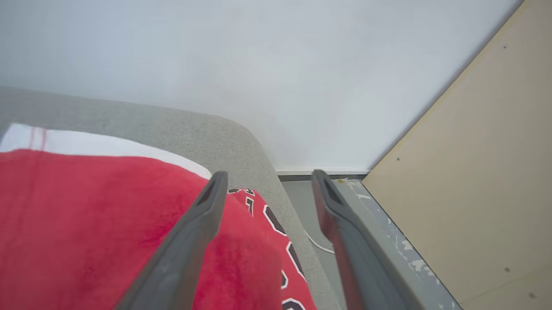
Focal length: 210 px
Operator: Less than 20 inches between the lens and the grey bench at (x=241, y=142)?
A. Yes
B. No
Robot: A.
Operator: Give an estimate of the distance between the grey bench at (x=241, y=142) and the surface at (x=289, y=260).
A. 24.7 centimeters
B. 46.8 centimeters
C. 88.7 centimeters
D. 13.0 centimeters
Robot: A.
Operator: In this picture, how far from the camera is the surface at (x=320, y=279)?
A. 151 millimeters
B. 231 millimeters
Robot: B.
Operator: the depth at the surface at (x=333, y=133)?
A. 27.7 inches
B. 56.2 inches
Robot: A.
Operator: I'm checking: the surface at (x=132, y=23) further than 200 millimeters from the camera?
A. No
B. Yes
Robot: B.
